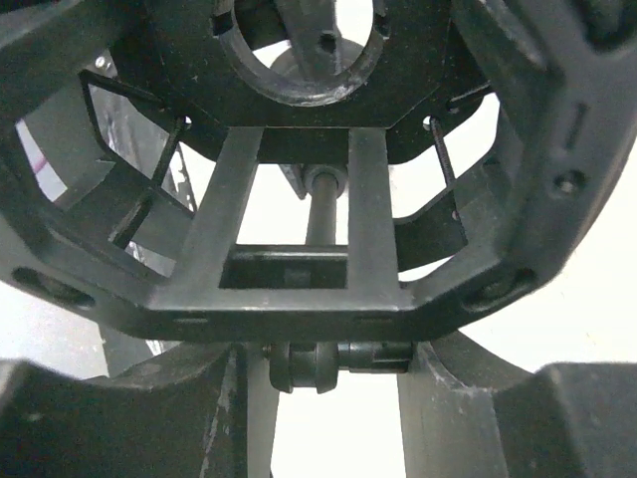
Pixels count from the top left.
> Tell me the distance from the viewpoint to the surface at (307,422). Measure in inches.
13.4 inches
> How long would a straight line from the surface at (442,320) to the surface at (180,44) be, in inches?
3.2 inches
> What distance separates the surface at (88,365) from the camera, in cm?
40.4 centimetres
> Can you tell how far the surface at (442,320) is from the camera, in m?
0.073 metres
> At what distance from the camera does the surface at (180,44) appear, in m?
0.097 metres
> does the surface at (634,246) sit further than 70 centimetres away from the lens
no
